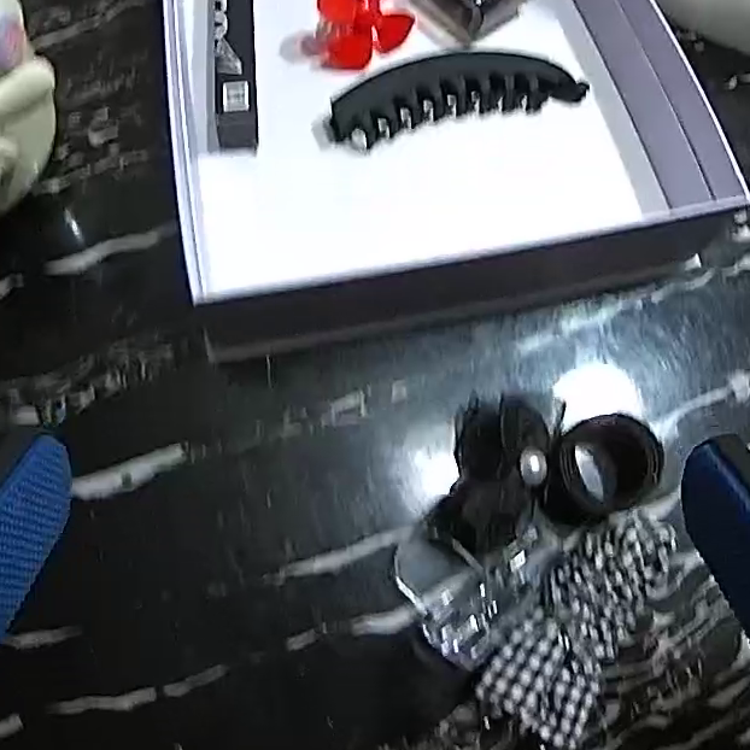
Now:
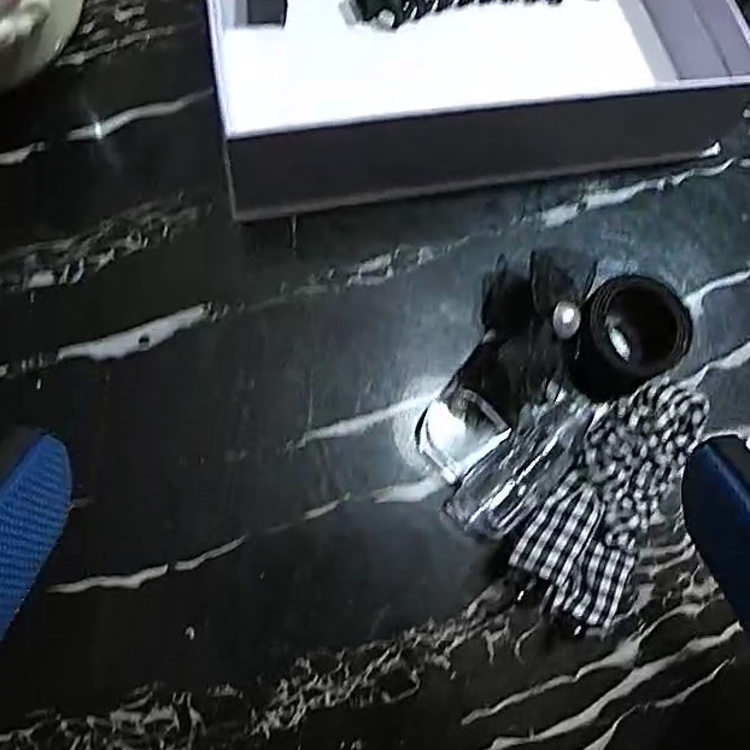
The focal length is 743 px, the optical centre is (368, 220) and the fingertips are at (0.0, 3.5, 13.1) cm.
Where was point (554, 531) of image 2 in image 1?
[520, 663]
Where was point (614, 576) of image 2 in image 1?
[579, 701]
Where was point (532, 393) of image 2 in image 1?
[499, 536]
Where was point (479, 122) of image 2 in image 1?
[449, 270]
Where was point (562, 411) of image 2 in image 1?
[530, 549]
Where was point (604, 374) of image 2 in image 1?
[573, 511]
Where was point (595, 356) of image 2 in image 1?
[563, 496]
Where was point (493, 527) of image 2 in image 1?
[463, 657]
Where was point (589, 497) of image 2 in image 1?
[554, 631]
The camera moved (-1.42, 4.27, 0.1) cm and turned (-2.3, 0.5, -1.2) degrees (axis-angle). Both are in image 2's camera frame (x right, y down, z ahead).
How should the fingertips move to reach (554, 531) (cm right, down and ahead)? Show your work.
Same point in image 1: (520, 663)
Lens distortion: too large to triangulate
Depth by eye ≈ 22.1 cm
Right of the camera ≈ 6.0 cm
Down from the camera ≈ 10.1 cm
From the fingertips = (right, down, depth) − fingertips = (6.0, 10.1, 22.1) − (0.0, 3.5, 13.1) = (6.0, 6.6, 9.0) cm
Between the fingers? no
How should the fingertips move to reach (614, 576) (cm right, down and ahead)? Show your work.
Same point in image 1: (579, 701)
Lens distortion: too large to triangulate
Depth by eye ≈ 22.4 cm
Right of the camera ≈ 8.5 cm
Down from the camera ≈ 12.3 cm
From the fingertips = (right, down, depth) − fingertips = (8.5, 12.3, 22.4) − (0.0, 3.5, 13.1) = (8.5, 8.8, 9.3) cm
Between the fingers? no
